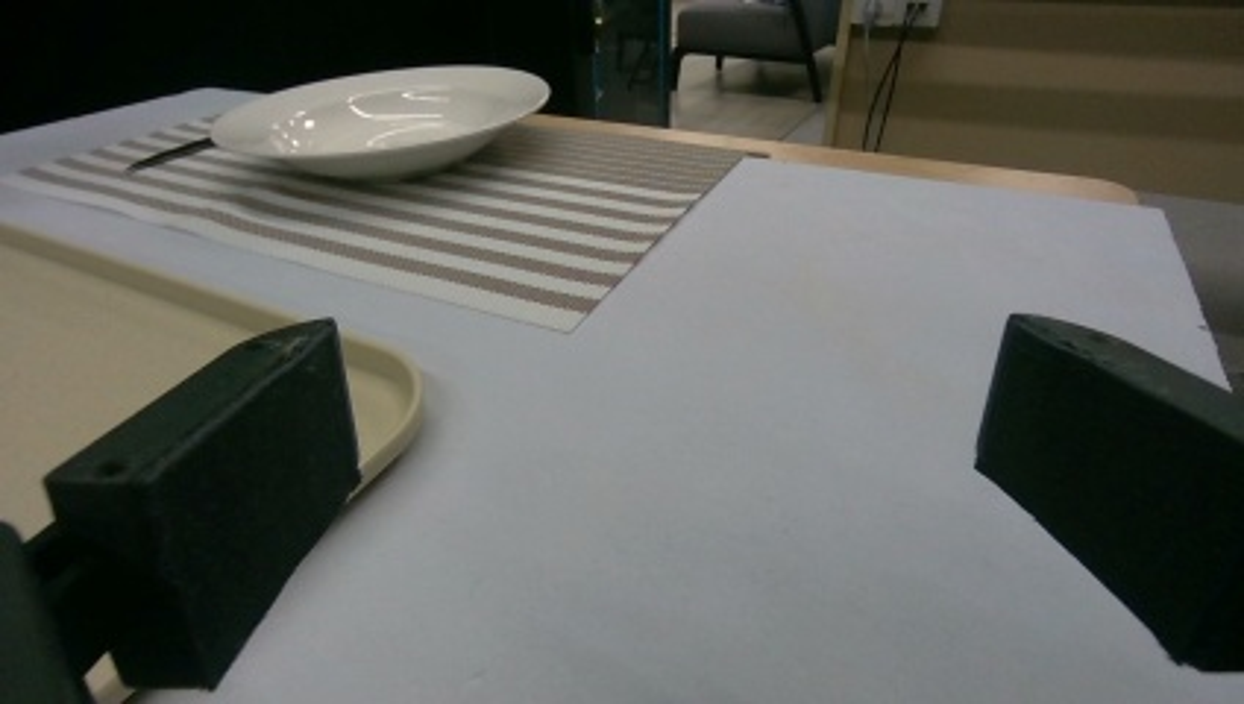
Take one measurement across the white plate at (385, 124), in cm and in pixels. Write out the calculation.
Real span ≈ 18.6 cm
Edge pixels: (215, 142), (534, 110)
Span in the image = √((534 − 215)² + (142 − 110)²) = 321 px
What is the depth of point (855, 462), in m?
0.189
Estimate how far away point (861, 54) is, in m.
1.348
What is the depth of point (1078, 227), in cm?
30.9
